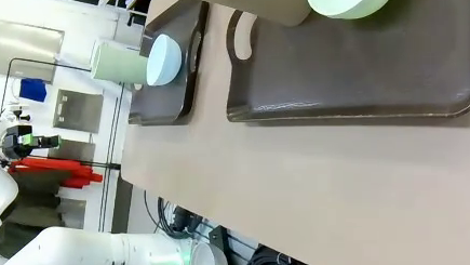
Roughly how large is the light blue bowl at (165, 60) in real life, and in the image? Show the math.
True span: about 10.2 cm
Edge pixels: (160, 85), (169, 37)
Span in the image = sqrt((169 - 160)^2 + (85 - 37)^2) = 49 px
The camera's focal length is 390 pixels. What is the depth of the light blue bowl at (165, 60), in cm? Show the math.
Distance from the camera = focal length * true span / span in the image = 390 * 10.2 / 49 = 81.2 cm
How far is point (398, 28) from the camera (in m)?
0.350
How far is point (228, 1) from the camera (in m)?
0.420
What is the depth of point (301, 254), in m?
0.450
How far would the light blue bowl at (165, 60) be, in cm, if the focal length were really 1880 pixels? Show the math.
Distance from the camera = focal length * true span / span in the image = 1880 * 10.2 / 49 = 391.3 cm
